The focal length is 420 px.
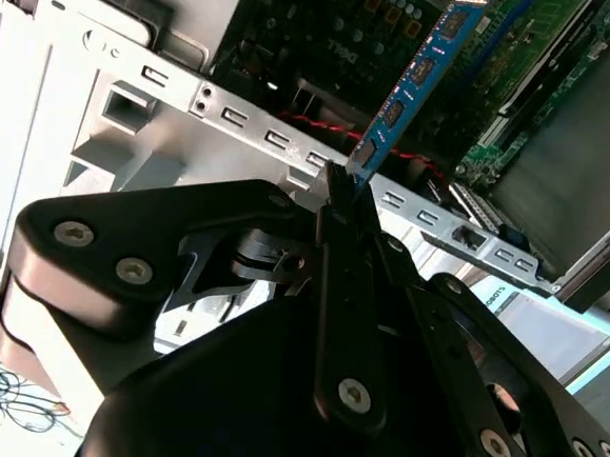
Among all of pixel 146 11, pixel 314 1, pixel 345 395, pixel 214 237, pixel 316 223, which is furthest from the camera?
pixel 314 1

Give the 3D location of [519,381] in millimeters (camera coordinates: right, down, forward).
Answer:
(51, 37, 98)

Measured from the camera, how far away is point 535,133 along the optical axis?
35.5 centimetres

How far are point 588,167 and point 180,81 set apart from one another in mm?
283

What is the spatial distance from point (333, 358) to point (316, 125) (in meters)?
0.150

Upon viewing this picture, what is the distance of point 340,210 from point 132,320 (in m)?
0.072

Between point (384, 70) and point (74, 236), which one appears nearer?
point (74, 236)

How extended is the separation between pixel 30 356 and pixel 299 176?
281mm

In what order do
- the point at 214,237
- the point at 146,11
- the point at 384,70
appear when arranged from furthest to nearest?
the point at 384,70 → the point at 146,11 → the point at 214,237

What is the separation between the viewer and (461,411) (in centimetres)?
7.3

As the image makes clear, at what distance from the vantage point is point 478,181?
378 mm

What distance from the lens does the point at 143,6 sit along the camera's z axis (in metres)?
0.171

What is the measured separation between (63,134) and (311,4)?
0.784 ft

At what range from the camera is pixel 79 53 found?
0.578 ft

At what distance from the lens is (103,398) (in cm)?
6.5

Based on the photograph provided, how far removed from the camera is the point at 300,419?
0.218 feet

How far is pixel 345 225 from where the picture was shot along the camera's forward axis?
11.9 centimetres

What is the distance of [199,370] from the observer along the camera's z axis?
2.64 inches

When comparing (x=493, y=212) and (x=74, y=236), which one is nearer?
(x=74, y=236)

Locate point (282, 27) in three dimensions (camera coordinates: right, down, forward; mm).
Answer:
(-17, -151, 310)

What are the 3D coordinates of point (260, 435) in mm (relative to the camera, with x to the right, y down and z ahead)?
(-6, 30, 62)

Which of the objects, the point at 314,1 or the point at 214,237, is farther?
the point at 314,1

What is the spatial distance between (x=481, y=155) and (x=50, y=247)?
362mm
